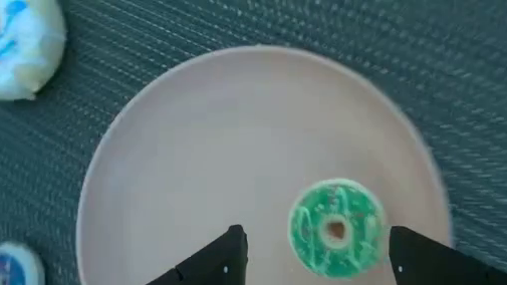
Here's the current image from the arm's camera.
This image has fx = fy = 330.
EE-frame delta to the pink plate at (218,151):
left: 52 millimeters; up: 6 millimeters; forward: 90 millimeters
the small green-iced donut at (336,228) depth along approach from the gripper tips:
48 millimeters
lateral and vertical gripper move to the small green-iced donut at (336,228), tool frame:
right: 14 millimeters; down: 22 millimeters
